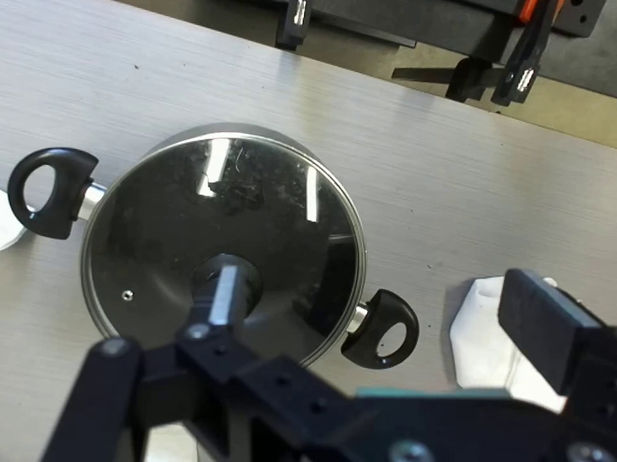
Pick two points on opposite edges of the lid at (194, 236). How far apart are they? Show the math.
Real size ≈ 23.8 cm
Edge pixels: (88, 226), (363, 252)
Size in the image = √((363 - 88)² + (252 - 226)²) = 276 px
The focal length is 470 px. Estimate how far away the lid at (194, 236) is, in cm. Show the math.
Depth = focal length · real size / size in the image = 470 · 23.8 / 276 = 40.5 cm
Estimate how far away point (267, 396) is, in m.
0.088
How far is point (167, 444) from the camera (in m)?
0.621
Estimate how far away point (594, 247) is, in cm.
55.5
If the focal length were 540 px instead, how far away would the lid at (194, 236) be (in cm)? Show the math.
Depth = focal length · real size / size in the image = 540 · 23.8 / 276 = 46.6 cm
